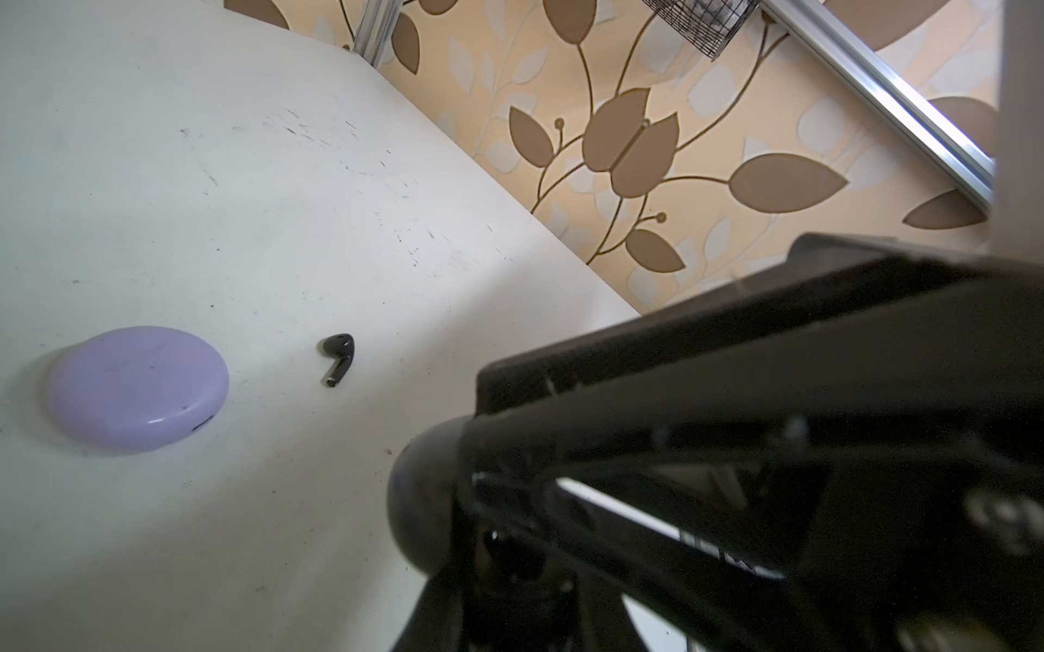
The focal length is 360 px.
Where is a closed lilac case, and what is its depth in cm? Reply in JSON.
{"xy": [139, 389], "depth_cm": 13.6}
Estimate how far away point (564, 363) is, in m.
0.068
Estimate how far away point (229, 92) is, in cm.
33.0
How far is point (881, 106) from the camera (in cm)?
47.4
